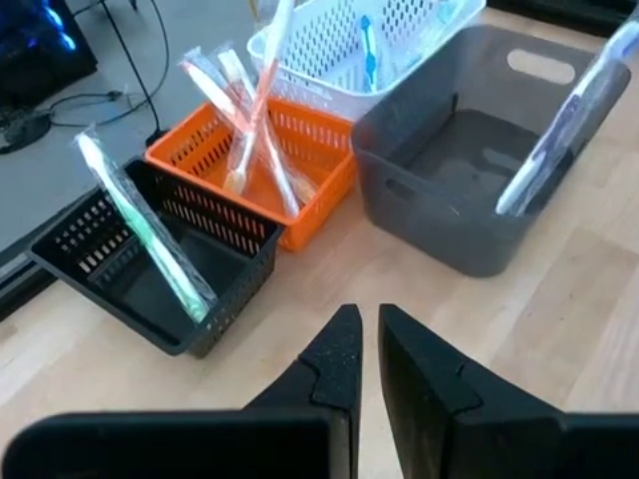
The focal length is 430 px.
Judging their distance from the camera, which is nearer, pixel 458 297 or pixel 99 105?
pixel 458 297

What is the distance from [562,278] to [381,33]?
30.8cm

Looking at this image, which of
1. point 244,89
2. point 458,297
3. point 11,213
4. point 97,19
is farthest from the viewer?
point 97,19

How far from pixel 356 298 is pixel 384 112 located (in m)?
0.142

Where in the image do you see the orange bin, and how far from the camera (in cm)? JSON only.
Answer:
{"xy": [318, 208], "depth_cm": 32.4}

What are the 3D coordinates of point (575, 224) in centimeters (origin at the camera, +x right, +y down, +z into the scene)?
(20.2, -1.2, 33.5)

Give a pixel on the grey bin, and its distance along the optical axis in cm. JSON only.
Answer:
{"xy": [467, 213], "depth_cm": 26.3}

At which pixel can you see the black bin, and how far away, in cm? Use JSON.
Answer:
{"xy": [222, 264], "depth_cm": 34.2}

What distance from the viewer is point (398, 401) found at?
83 millimetres

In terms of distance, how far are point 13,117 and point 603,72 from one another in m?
2.373

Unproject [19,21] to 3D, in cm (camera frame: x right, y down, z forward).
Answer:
(-132.0, -95.7, 190.0)

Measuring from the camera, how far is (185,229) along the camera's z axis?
36.5 centimetres

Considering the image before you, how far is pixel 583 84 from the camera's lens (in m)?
0.321

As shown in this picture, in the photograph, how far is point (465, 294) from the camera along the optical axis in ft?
1.011

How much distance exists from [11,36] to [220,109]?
2142 mm

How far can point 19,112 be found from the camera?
78.95 inches

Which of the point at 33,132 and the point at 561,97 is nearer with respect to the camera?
the point at 561,97

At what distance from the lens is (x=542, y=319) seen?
0.953ft

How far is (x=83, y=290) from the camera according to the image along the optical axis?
0.275m

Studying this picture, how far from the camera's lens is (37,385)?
0.976ft
